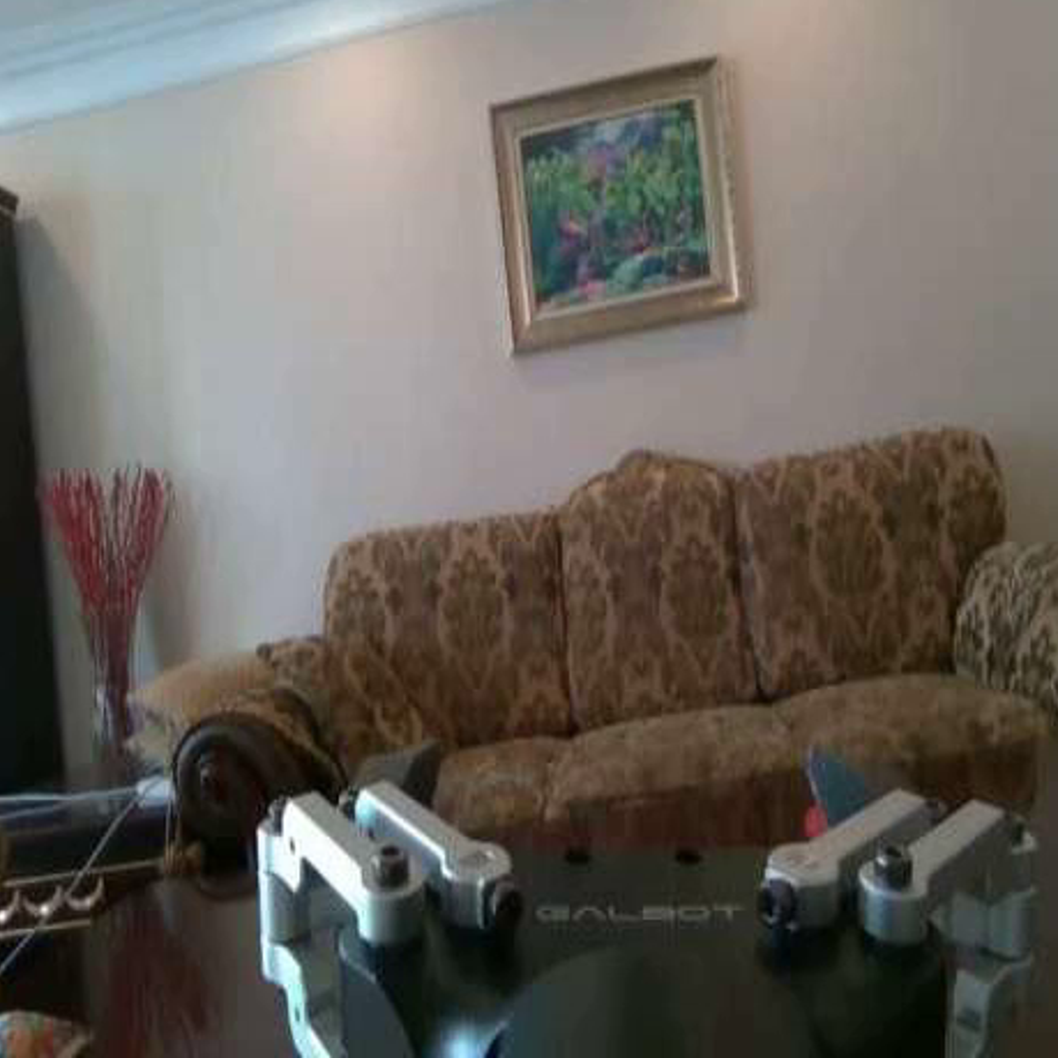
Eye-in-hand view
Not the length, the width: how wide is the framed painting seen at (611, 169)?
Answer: 78 cm.
